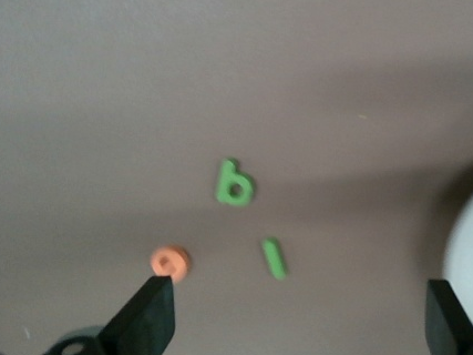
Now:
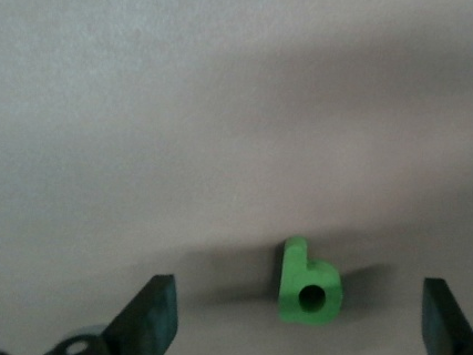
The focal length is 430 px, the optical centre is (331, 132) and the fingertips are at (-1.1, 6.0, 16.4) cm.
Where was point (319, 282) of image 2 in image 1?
[241, 183]
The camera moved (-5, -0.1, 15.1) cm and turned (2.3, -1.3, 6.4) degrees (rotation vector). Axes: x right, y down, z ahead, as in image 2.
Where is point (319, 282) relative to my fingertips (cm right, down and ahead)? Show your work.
Match in image 1: (241, 183)
Lens distortion: small
Corrected for the turn = (241, 183) rotated by (-2.3, 1.3, -6.4) degrees = (258, 210)
Parallax in y = 210 - 282 = -72 px
Pixels from centre = 210 - 132 = 78 px
Depth = (focal length * move down - pixels from centre * move ahead) / parallax = (430 * (-0.1) - 78 * 15.1) / (-72) = (-43 - 1177.8) / (-72) = -1220.8 / (-72) = 17.0 cm
Right of the camera = (x - centre x) * depth / focal length = (319 - 331) * 17.0 / 430 = -0.5 cm
Down from the camera = (y - centre y) * depth / focal length = (282 - 132) * 17.0 / 430 = 5.9 cm
Offset = (right, down, depth) - fingertips = (-0.5, 5.9, 17.0) - (-1.1, 6.0, 16.4) = (0.6, -0.1, 0.6) cm
Between the fingers? maybe
